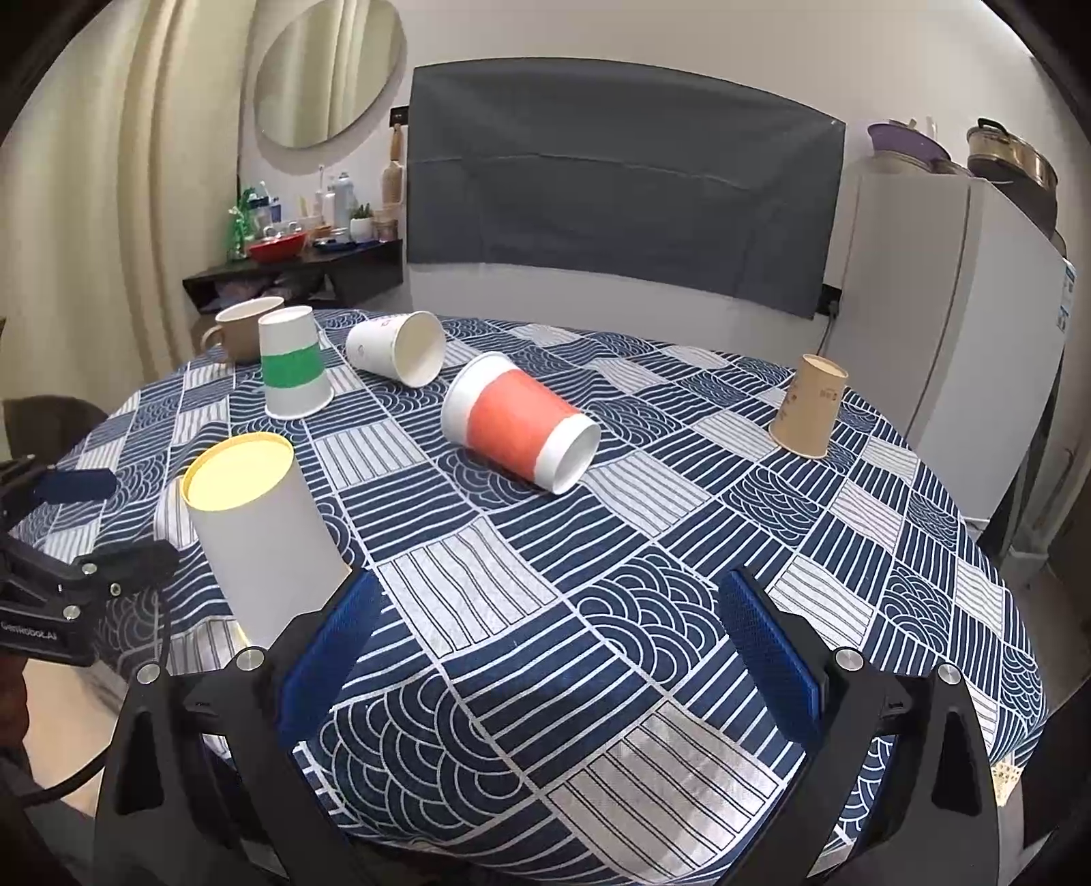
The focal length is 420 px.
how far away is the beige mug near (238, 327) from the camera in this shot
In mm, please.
about 389 mm
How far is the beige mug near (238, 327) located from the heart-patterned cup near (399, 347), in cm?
about 24.0 cm
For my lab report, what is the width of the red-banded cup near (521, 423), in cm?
about 6.2 cm
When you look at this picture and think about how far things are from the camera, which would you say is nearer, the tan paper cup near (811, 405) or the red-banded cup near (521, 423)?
the red-banded cup
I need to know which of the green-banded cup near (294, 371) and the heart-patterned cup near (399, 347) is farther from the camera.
the heart-patterned cup
